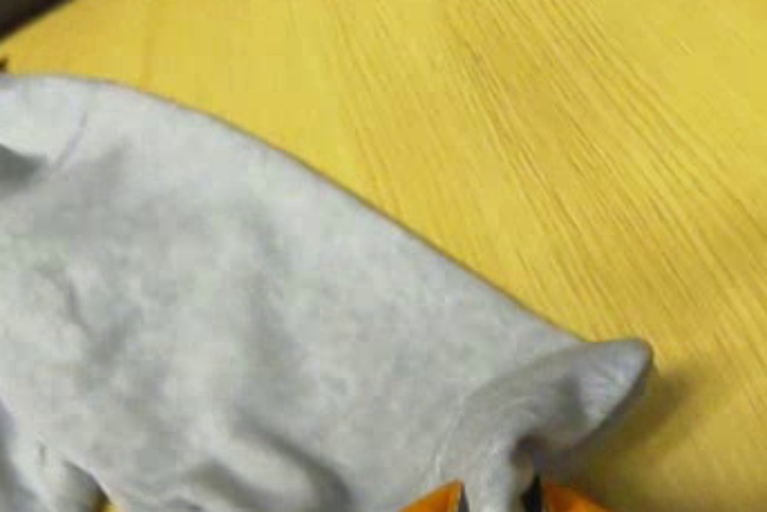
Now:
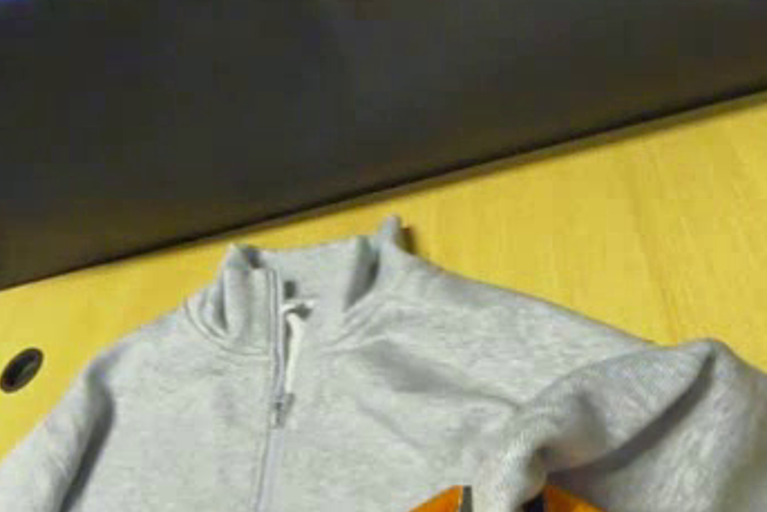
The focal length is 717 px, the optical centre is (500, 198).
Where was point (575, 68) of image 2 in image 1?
out of view
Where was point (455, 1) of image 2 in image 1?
out of view
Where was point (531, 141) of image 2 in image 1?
out of view
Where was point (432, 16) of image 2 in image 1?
out of view
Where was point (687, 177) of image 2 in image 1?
out of view
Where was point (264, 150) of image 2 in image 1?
out of view
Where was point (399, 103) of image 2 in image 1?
out of view
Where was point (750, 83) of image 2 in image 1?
out of view
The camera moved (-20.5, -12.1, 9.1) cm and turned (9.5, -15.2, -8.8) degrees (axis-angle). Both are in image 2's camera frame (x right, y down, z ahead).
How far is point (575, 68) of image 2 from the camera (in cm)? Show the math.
In image 1: out of view, so can't triangulate
Estimated depth ≈ 50.7 cm
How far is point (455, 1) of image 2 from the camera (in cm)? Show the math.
In image 1: out of view, so can't triangulate
Estimated depth ≈ 47.0 cm
